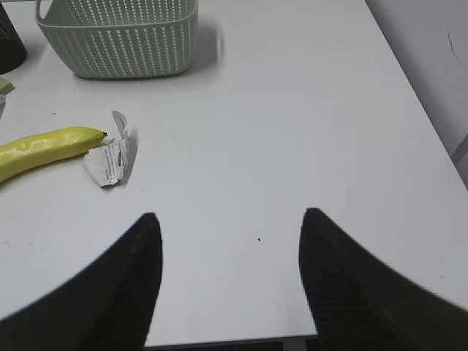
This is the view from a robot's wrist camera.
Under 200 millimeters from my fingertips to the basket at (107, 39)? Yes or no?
No
